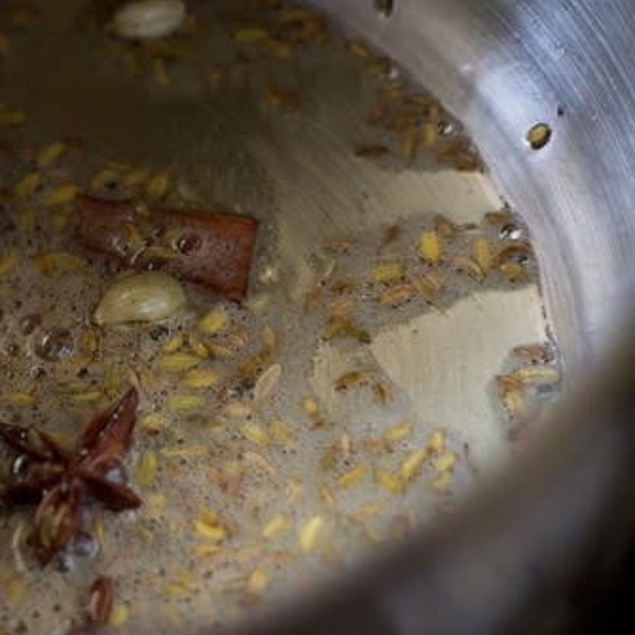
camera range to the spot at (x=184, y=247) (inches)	13
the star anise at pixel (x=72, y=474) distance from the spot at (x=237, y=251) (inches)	2
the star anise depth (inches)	12
